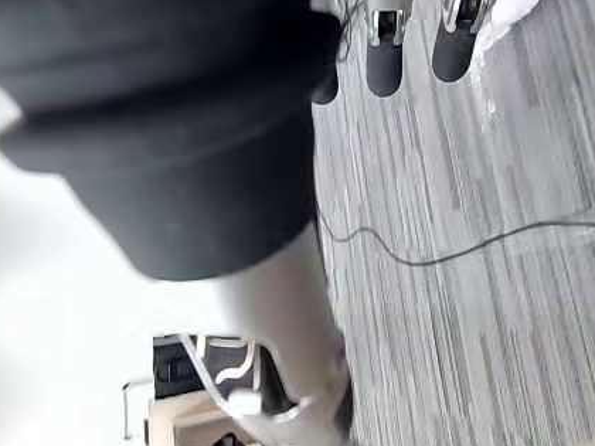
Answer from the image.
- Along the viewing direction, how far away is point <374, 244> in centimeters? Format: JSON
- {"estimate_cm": 157.5}
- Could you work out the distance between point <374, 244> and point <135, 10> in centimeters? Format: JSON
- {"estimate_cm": 156.3}
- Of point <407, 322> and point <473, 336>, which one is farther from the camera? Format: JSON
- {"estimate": "point <407, 322>"}
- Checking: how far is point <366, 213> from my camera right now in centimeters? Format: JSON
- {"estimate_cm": 163.0}
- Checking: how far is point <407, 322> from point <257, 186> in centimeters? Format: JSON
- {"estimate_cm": 141.1}
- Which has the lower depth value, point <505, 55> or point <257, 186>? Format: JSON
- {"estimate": "point <257, 186>"}
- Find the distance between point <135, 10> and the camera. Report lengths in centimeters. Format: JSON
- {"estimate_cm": 4.5}
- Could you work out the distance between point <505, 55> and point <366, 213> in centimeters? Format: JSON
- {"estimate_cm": 81.2}
